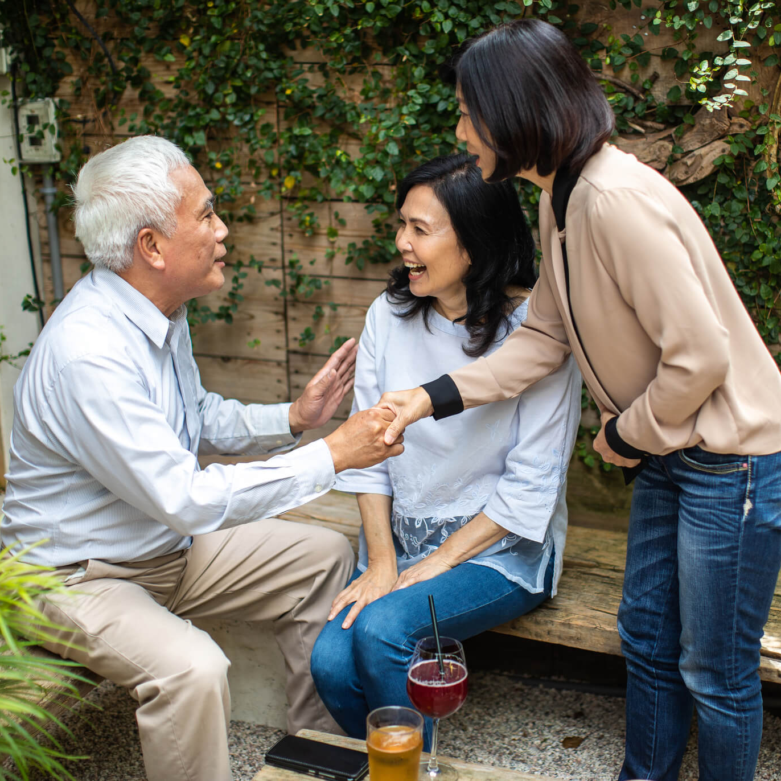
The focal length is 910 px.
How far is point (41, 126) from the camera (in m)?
3.369
